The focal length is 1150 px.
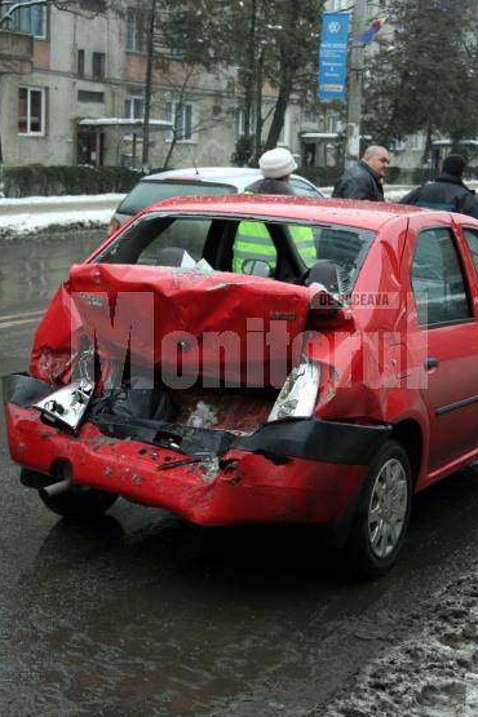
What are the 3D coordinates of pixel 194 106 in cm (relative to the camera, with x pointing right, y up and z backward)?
(-197, 1115, -5058)

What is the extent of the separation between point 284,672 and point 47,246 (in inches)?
730

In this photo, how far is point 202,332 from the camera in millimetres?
4884

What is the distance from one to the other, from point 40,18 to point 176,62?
6374 mm

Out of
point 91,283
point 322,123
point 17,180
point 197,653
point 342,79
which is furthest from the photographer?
point 322,123

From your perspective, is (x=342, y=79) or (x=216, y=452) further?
(x=342, y=79)

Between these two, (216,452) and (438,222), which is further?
(438,222)

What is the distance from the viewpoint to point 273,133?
4498cm

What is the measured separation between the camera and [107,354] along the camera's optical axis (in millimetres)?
5284

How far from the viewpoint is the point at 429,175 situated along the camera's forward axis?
63.4 meters

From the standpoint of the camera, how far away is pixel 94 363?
5321mm

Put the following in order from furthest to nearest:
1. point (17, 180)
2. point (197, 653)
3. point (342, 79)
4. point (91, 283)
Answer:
point (17, 180) > point (342, 79) > point (91, 283) > point (197, 653)

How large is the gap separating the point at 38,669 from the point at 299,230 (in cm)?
266

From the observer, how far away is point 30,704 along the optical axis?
382cm

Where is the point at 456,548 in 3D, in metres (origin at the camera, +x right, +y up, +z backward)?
(1.07, -0.93, -5.62)

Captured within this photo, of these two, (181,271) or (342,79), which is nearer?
(181,271)

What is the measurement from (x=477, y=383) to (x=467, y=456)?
39cm

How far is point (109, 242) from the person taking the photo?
19.6 feet

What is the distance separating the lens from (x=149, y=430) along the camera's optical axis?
505 cm

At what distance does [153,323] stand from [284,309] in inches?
25.0

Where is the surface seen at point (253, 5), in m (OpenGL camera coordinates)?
(0.56, 13.25, -42.86)

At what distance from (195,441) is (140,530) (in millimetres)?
916

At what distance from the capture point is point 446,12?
5058cm
